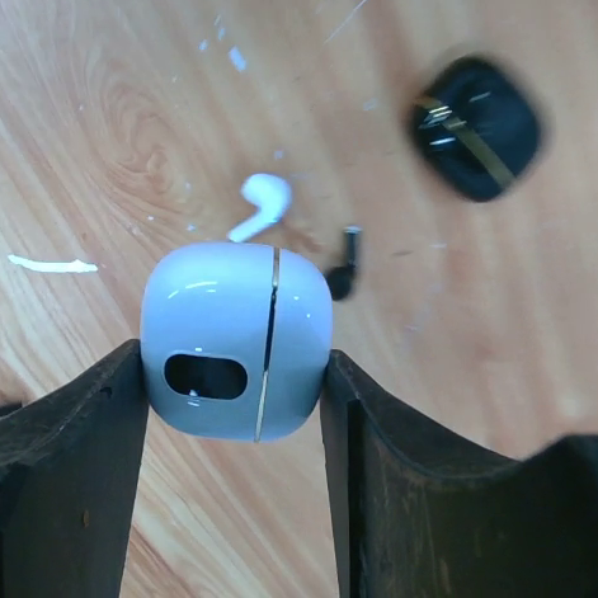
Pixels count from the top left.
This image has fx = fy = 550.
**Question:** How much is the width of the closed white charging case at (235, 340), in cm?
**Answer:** 4.2 cm wide.

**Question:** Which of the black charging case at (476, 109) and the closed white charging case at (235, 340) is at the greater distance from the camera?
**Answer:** The black charging case sits farther back.

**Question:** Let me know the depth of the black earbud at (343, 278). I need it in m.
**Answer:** Looks like 0.235 m.

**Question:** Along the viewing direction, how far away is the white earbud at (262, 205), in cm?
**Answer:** About 21.3 cm.

